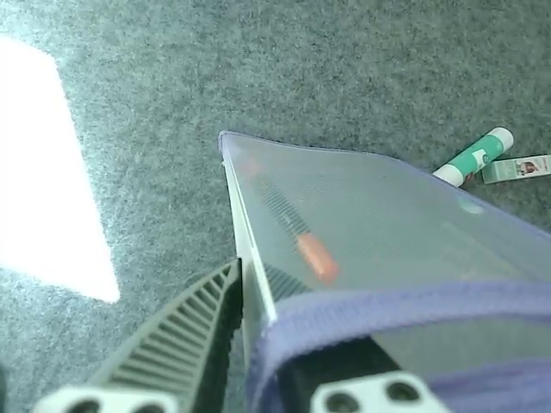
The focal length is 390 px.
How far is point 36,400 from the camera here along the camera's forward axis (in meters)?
0.235

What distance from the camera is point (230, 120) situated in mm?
287

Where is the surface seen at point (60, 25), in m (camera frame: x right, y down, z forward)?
(-0.150, -0.127, 0.272)

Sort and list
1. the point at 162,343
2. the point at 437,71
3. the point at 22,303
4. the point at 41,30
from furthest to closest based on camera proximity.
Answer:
1. the point at 437,71
2. the point at 41,30
3. the point at 22,303
4. the point at 162,343

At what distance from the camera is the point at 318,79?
30.7cm

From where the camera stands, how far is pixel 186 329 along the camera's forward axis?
0.097 meters

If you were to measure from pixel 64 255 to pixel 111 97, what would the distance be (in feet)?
0.366

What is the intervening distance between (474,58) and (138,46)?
280 mm

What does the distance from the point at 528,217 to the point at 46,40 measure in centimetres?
39.4

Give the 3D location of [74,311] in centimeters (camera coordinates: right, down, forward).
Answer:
(-12.7, 6.6, 24.7)

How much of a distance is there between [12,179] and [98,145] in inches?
2.22

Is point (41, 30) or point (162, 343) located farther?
point (41, 30)

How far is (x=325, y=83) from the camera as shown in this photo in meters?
0.308

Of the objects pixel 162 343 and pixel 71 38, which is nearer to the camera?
pixel 162 343

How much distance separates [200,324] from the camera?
99mm

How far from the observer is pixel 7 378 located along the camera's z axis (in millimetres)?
234

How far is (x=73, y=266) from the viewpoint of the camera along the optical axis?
25.1 centimetres

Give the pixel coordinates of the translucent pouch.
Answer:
(378, 224)
